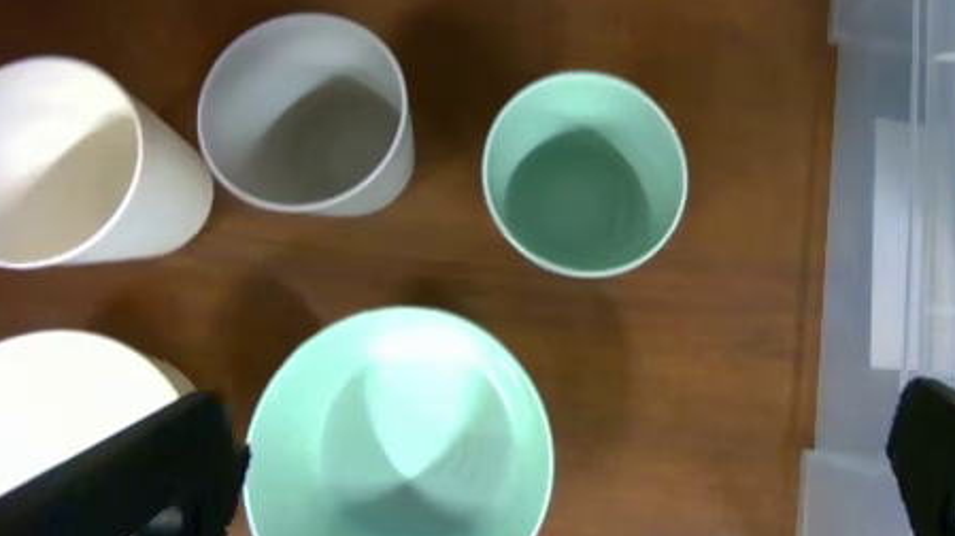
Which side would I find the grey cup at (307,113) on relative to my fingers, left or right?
left

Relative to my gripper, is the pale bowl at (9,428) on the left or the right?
left

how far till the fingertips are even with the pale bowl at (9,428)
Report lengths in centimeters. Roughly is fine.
14

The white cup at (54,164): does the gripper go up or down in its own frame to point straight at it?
down

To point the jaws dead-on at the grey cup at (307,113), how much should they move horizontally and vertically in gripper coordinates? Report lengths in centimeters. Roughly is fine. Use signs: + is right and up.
-13, -4

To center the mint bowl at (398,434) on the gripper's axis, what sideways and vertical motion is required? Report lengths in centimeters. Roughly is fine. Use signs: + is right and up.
-8, -17

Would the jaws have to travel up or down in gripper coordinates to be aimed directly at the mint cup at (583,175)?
down

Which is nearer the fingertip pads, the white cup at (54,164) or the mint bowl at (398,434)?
mint bowl

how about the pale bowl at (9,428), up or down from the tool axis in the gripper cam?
down

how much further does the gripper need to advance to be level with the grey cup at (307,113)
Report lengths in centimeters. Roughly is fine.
23

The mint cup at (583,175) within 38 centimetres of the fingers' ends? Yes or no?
yes

